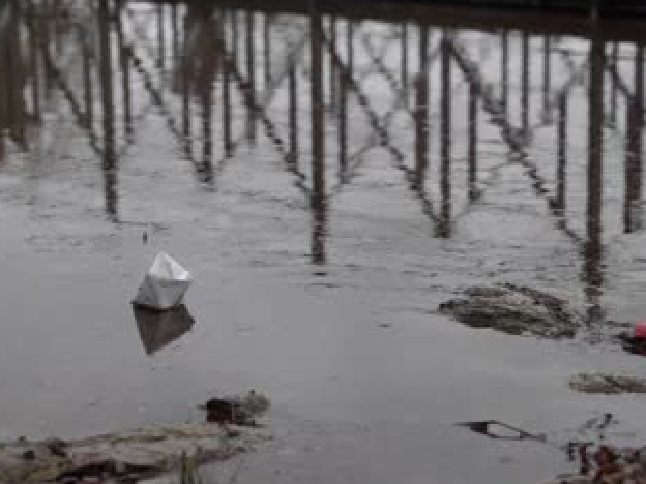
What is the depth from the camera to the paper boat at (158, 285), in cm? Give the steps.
Opposite edges: (170, 255), (144, 307)
Physical size across the line of sight ≈ 17.3 cm
Size in pixels = sqrt((170 - 144)^2 + (307 - 255)^2) = 58 px
Focal length ≈ 1510 px
Depth = focal length * physical size / size in pixels = 1510 * 17.3 / 58 = 450.4 cm
